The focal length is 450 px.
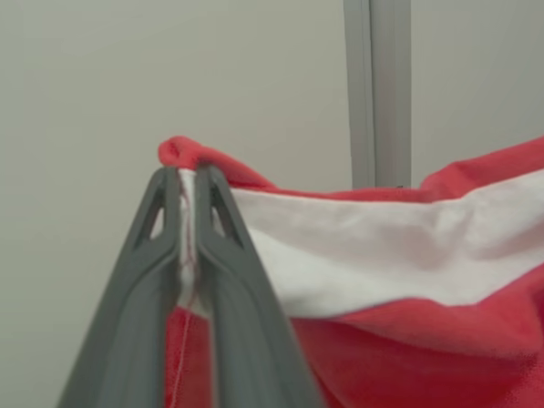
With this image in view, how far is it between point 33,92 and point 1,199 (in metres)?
0.09

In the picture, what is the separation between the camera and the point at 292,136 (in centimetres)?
41.9

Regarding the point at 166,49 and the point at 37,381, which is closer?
the point at 166,49

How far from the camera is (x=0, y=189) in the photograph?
0.34 metres

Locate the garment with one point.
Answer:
(527, 346)

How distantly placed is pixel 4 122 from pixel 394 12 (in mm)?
360

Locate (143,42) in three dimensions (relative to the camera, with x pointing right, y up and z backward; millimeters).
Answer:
(-103, 132, -344)

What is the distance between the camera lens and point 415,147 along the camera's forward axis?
472mm

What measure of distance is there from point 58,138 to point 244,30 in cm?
18.2

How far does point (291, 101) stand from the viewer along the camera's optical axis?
1.347ft

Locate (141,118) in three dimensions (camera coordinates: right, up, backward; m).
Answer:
(-0.109, 0.072, -0.362)

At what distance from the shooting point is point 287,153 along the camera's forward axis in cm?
42.1

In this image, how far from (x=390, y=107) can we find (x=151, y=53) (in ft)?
0.79

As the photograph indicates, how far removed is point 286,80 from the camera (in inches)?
15.84

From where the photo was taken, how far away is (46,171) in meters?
0.35

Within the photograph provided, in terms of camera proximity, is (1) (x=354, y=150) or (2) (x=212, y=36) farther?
(1) (x=354, y=150)

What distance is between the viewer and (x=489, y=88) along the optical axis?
0.48 m

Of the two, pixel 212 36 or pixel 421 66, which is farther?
pixel 421 66
